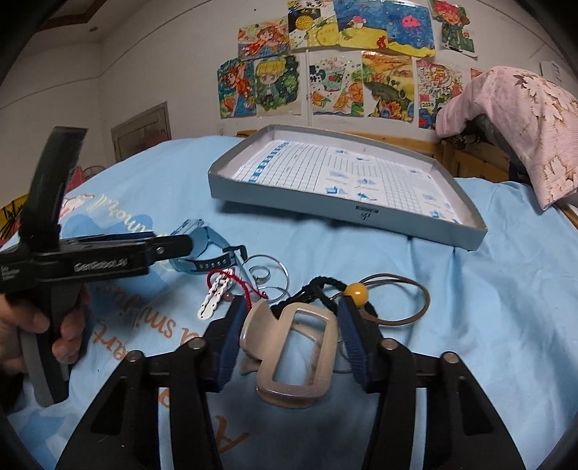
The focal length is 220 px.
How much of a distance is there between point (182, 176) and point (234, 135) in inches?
41.68

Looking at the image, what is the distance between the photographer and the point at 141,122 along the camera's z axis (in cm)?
131.4

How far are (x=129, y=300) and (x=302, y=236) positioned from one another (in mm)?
187

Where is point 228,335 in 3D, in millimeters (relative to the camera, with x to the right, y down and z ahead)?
(-26, 38, 84)

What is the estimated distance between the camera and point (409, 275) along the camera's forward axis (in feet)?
0.610

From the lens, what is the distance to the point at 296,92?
3.145ft

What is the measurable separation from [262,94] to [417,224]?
116.3 centimetres

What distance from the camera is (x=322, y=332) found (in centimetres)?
14.0

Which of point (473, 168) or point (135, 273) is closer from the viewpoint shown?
point (135, 273)

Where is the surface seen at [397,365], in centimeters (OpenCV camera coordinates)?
(3.7, 4.2, 6.2)

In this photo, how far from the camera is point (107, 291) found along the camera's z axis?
15.6 cm

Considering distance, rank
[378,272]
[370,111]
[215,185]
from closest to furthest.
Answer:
[378,272], [215,185], [370,111]

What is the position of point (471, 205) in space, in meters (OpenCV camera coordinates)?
(0.258, -0.055, 0.237)

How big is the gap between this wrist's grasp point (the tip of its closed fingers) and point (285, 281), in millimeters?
60

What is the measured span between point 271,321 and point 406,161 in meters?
0.403

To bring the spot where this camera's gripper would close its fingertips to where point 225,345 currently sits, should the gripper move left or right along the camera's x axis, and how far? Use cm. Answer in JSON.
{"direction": "left", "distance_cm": 2.7}

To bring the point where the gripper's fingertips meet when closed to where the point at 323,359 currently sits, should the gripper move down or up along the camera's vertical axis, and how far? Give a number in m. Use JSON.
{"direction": "down", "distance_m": 0.024}

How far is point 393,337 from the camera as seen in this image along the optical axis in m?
0.129

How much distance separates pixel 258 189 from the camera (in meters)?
0.234

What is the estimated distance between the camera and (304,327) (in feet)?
0.471

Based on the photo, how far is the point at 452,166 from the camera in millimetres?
798

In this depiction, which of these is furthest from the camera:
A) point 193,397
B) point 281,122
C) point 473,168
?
point 281,122

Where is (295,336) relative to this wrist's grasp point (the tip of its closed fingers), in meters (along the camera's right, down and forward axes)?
(0.002, 0.024, 0.009)

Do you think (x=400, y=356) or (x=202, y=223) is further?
(x=202, y=223)

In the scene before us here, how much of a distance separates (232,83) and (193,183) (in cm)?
111.3

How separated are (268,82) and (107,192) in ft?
3.513
